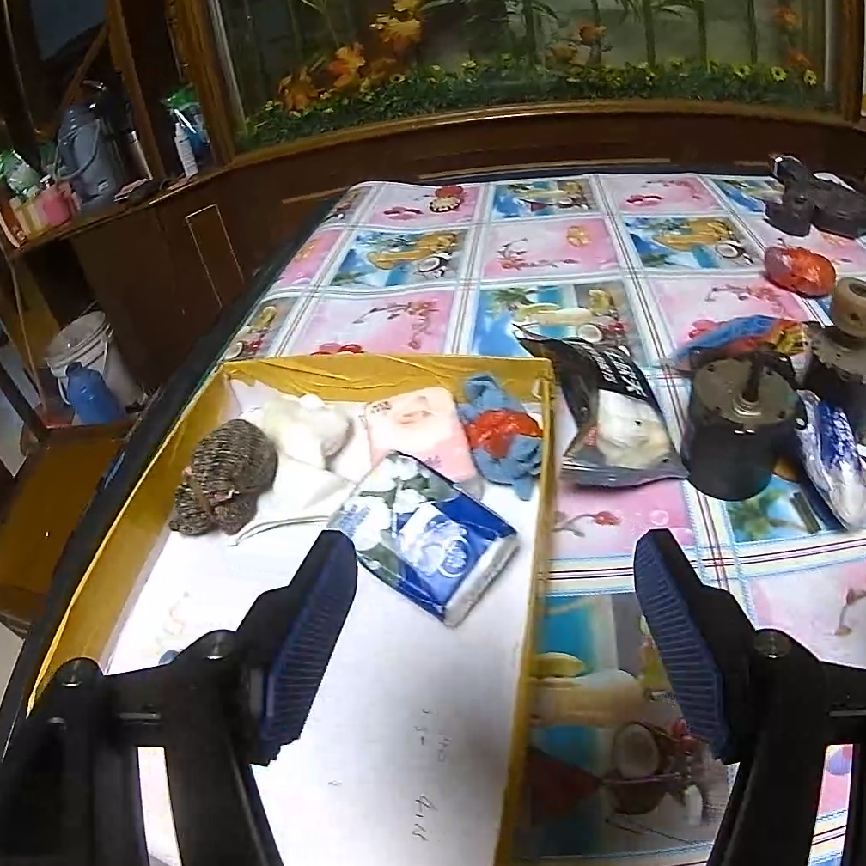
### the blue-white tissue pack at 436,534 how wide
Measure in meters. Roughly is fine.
0.07 m

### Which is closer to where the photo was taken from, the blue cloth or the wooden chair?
the blue cloth

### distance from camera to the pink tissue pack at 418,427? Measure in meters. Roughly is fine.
0.29 m

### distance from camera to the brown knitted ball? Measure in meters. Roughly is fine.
0.25 m

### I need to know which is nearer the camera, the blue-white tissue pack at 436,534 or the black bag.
the blue-white tissue pack

